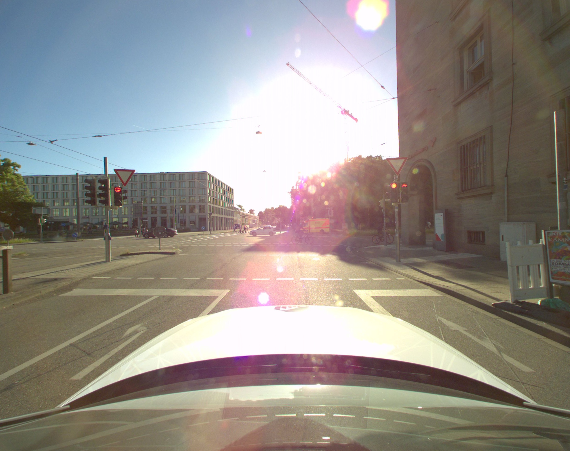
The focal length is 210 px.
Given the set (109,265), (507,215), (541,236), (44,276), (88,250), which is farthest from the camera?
(88,250)

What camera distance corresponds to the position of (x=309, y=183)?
53209mm

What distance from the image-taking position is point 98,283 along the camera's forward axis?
19.3 feet

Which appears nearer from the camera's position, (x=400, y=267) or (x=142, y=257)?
(x=400, y=267)

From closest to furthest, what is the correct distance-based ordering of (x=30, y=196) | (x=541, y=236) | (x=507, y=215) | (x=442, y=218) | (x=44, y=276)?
(x=541, y=236), (x=44, y=276), (x=507, y=215), (x=442, y=218), (x=30, y=196)

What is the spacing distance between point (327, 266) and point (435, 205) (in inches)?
279

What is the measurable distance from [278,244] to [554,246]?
14.4 meters

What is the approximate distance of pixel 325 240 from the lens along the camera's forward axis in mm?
20794

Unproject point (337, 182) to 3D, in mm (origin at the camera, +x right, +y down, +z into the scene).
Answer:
(9628, -8163, 42503)

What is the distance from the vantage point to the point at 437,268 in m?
6.94

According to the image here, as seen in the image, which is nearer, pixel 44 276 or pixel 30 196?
pixel 44 276

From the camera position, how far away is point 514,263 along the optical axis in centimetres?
365

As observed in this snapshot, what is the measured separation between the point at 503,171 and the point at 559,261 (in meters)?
5.52

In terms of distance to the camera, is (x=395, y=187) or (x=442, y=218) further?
(x=442, y=218)

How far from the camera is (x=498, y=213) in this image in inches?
301

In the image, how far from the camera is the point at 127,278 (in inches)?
254

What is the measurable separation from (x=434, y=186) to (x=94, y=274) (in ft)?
48.5

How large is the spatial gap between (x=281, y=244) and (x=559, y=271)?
14934 millimetres

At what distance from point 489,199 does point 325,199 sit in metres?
35.9

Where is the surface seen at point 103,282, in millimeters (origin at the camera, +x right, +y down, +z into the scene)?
(-5213, 1607, 5985)

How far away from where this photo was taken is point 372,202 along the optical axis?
1706 inches

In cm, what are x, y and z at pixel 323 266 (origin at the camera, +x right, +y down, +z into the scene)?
(132, 159, 819)

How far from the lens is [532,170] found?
6.53 meters
